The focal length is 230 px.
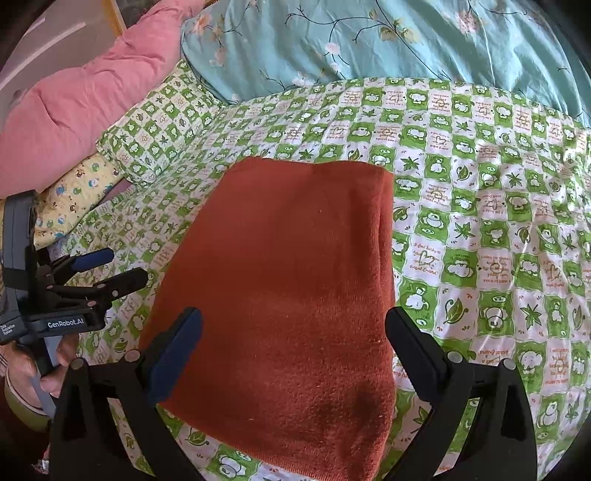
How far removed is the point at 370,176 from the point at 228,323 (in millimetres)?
180

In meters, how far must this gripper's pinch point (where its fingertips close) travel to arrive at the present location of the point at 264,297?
0.047

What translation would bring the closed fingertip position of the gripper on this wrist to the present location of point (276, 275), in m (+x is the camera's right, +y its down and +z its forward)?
(-0.015, -0.012, 0.050)

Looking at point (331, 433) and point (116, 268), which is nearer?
point (331, 433)

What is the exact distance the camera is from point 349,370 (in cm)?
12.1

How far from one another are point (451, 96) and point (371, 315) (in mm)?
383

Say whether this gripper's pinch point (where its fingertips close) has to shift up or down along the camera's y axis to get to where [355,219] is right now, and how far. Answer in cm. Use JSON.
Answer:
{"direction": "up", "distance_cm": 5.7}

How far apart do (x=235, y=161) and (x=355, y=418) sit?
423 millimetres

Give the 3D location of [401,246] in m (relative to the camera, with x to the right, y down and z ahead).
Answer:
(0.107, 0.003, 0.209)

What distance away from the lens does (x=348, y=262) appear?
0.535 ft

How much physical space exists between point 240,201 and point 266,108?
33.1 centimetres

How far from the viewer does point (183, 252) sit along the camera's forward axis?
0.236 metres

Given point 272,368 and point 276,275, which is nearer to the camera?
point 272,368

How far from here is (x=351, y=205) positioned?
0.191 metres

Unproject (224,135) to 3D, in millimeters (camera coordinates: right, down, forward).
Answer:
(-162, -254, 473)

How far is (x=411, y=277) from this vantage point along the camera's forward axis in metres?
0.188

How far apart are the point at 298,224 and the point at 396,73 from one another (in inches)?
14.62

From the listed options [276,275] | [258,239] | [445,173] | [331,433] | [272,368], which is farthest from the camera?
[445,173]

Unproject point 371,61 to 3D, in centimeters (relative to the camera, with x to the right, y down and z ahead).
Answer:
(14.8, -34.9, 31.1)

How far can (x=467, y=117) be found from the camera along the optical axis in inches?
9.69

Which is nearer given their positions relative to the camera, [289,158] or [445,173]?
[445,173]

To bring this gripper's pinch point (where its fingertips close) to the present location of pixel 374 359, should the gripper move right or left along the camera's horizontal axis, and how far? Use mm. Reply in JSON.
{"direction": "right", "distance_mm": 49}

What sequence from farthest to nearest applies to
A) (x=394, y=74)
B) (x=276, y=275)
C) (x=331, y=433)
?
(x=394, y=74)
(x=276, y=275)
(x=331, y=433)

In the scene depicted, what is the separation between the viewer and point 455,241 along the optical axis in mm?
198

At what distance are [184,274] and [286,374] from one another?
5.76 inches

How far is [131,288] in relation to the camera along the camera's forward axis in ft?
0.499

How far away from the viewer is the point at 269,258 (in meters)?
0.191
